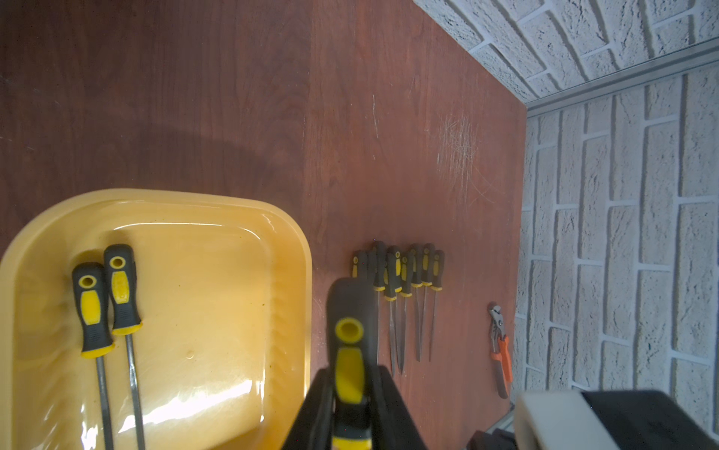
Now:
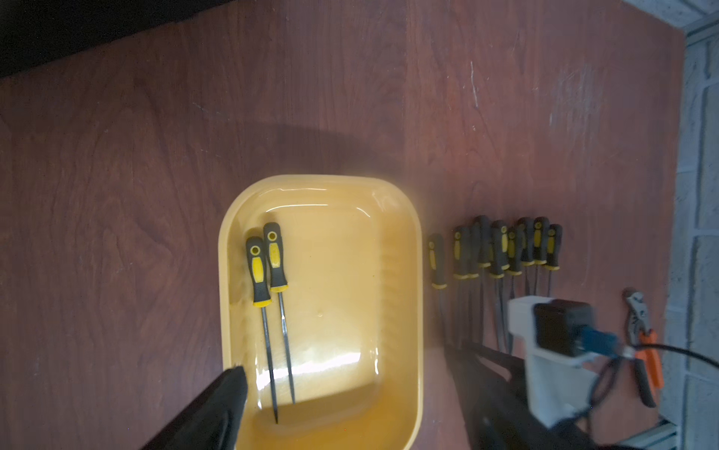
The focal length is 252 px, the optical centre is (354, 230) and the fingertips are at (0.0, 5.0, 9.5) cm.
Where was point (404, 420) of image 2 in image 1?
out of view
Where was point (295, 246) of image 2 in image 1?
[157, 273]
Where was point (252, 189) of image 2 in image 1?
[82, 200]
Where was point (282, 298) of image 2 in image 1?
[132, 342]
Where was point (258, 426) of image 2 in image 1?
out of view
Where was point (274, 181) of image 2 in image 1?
[124, 194]
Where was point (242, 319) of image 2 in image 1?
[59, 377]
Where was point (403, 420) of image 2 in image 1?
out of view
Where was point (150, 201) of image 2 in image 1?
out of view
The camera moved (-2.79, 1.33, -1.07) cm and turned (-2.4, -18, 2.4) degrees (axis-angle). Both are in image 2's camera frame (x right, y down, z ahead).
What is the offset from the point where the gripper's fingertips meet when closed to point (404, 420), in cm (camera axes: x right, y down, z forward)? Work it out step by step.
Same point in image 1: out of view, so can't triangulate
Depth ~ 23.8 cm
Right of the camera ~ 4.7 cm
Down from the camera ~ 16.8 cm
Offset = (right, down, depth) - fingertips = (4.7, 16.8, 23.8) - (0.0, 5.0, 9.5) = (4.7, 11.8, 14.3) cm
Between the fingers? no
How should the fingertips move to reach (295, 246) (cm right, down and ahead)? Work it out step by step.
Same point in image 1: (157, 273)
Lens distortion: small
With the camera's turn undone = (157, 273) rotated by (2.4, 18, -2.4) degrees = (264, 261)
Parallax in x = 264 - 295 = -31 px
Pixels from centre = 264 - 354 = -90 px
Depth = (focal length * move right - pixels from centre * move ahead) / parallax = (252 * (-2.79) - (-90) * (-1.07)) / (-31) = (-703.08 - 96.3) / (-31) = -799.38 / (-31) = 25.8 cm
Right of the camera = (x - centre x) * depth / focal length = (295 - 354) * 25.8 / 252 = -6.0 cm
Down from the camera = (y - centre y) * depth / focal length = (246 - 230) * 25.8 / 252 = 1.6 cm
Offset = (right, down, depth) - fingertips = (-6.0, 1.6, 25.8) - (0.0, 5.0, 9.5) = (-6.0, -3.4, 16.3) cm
Between the fingers? no
